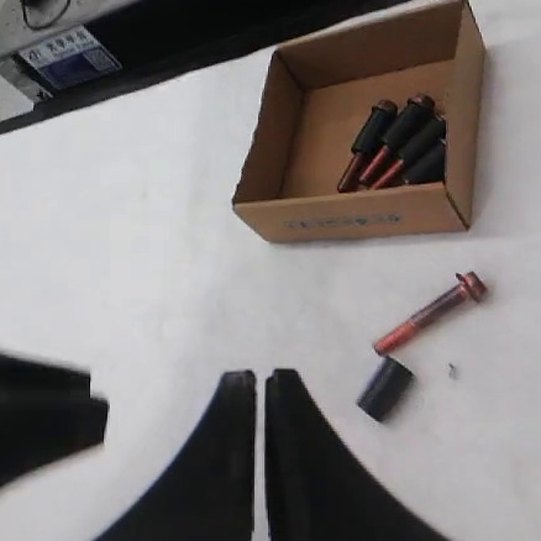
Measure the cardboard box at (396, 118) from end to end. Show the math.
Actual size: about 15.3 cm
Edge pixels: (257, 125), (478, 114)
Size in the image = sqrt((478 - 257)^2 + (125 - 114)^2) = 221 px
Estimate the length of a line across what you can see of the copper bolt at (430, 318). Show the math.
Actual size: about 6.5 cm
Edge pixels: (390, 352), (479, 278)
Size in the image = sqrt((479 - 390)^2 + (352 - 278)^2) = 116 px
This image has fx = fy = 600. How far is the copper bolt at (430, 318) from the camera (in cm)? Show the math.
Depth = focal length * actual size / size in the image = 600 * 6.5 / 116 = 33.6 cm
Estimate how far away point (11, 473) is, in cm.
22.3
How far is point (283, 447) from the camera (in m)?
0.08
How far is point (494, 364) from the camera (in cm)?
31.6
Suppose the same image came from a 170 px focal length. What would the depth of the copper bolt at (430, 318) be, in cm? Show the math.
Depth = focal length * actual size / size in the image = 170 * 6.5 / 116 = 9.5 cm
